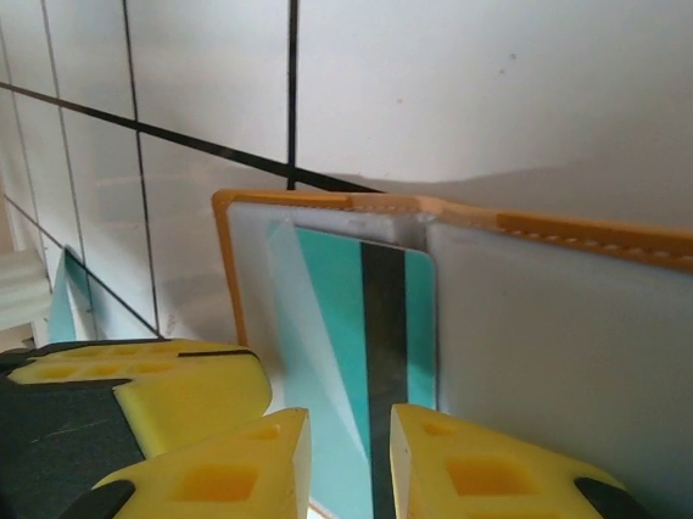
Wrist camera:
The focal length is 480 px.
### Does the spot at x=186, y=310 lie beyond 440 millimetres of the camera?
no

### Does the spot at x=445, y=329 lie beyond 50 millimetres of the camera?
yes

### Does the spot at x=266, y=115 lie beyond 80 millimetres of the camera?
yes

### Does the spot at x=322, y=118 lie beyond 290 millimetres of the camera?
no

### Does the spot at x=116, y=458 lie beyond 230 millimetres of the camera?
no

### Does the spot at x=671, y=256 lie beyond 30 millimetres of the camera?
yes

